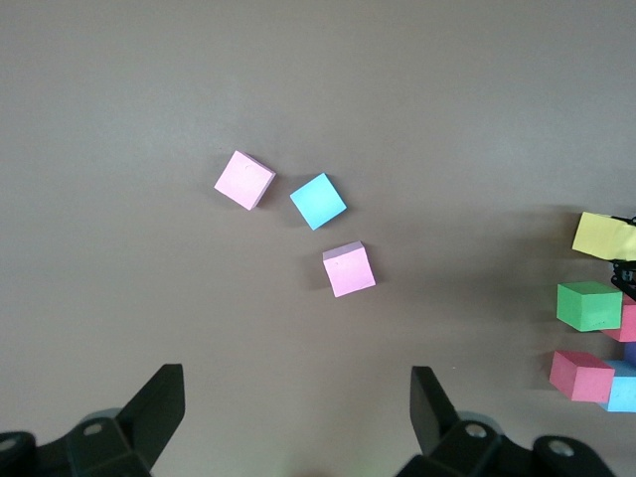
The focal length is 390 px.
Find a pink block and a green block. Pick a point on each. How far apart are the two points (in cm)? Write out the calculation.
Pink block: at (579, 375), depth ≈ 60.5 cm
Green block: at (588, 305), depth ≈ 57.8 cm
Offset across the image ≈ 11.5 cm
Depth offset = 60.5 - 57.8 = 2.7 cm
Total distance = √(offset across the image² + depth offset²) = √(11.5² + 2.7²) = 11.8 cm
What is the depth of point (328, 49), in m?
0.568
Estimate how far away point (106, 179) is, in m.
0.598
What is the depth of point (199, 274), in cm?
62.8
